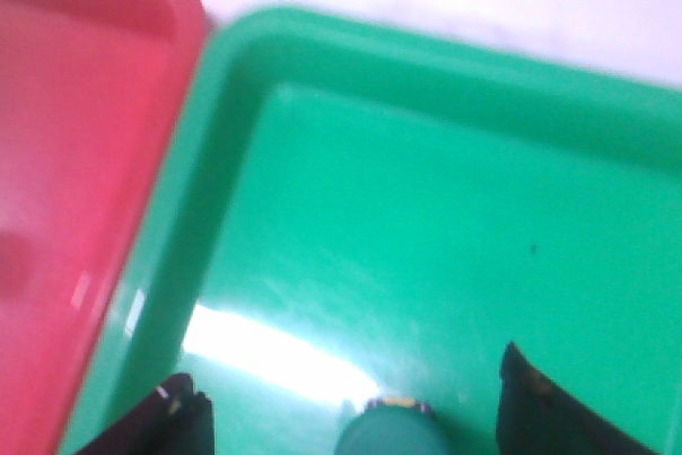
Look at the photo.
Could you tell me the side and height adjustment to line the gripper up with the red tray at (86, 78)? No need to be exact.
Lining up the fingers on the red tray at (86, 78) means moving them 138 millimeters to the left and 56 millimeters up.
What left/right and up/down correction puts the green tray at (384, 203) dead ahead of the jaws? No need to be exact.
You point straight at the green tray at (384, 203) after moving 17 millimeters to the right and 3 millimeters up.
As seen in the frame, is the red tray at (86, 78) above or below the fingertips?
The red tray at (86, 78) appears above the fingertips in the frame.
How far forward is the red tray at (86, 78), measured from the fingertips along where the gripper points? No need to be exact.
Moving straight along its axis, the tool tip reaches the level of the red tray at (86, 78) after 212 millimeters.
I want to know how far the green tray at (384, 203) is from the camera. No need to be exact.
Seen from the camera, the green tray at (384, 203) lies at a depth of 261 millimeters.
